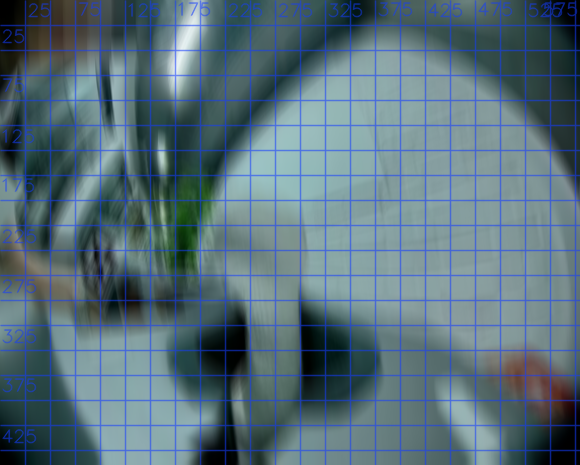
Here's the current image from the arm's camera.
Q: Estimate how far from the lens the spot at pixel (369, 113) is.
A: about 50 centimeters
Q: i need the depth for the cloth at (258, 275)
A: about 9 centimeters
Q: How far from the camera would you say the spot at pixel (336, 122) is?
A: about 65 centimeters
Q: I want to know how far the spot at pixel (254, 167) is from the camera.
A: about 136 centimeters
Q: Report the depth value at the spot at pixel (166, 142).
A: about 273 centimeters
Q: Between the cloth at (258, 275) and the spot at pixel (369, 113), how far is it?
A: about 76 centimeters
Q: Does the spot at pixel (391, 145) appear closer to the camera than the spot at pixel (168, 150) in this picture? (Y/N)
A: Y
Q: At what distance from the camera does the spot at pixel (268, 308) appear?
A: about 8 centimeters
